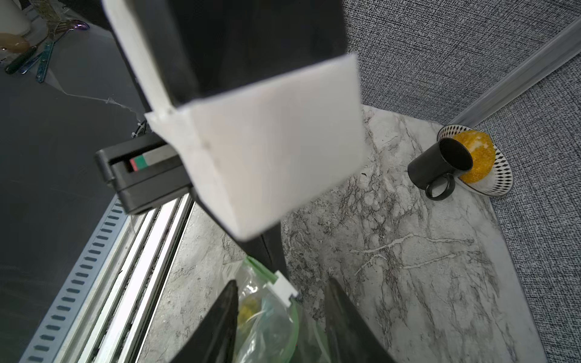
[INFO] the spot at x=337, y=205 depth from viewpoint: 46 centimetres.
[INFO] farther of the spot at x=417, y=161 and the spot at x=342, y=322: The spot at x=417, y=161.
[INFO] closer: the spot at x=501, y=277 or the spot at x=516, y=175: The spot at x=501, y=277.
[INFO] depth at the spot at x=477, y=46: 51 centimetres.
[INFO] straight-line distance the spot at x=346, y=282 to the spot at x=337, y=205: 15 centimetres.
